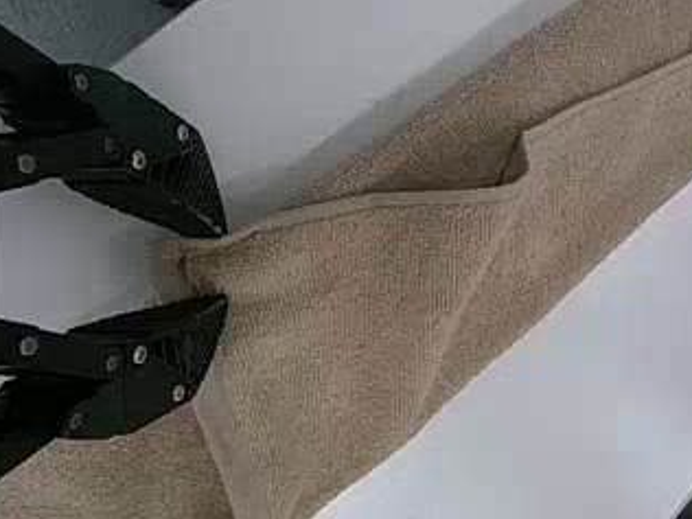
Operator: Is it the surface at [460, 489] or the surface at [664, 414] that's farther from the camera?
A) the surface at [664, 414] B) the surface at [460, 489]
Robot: A
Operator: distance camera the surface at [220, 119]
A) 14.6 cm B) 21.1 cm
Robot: B
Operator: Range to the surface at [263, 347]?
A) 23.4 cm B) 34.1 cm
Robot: A
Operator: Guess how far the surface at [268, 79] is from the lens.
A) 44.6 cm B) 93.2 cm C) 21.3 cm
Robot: C
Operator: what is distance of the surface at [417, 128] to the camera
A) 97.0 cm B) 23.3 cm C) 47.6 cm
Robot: B
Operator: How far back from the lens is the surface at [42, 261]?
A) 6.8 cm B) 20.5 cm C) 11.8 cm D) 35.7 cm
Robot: B
